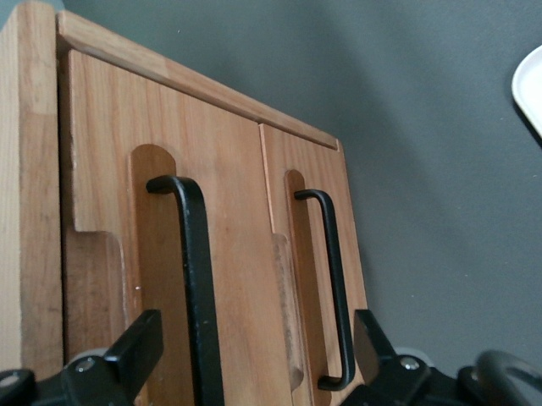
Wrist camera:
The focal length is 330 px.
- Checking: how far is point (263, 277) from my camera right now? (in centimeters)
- 24 centimeters.
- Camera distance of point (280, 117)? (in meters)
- 0.30 meters.
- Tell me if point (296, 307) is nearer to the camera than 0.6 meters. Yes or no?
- Yes.
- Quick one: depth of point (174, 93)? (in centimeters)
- 21 centimeters.
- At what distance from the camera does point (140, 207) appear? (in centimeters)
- 17 centimeters.
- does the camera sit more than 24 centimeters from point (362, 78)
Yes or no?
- Yes.
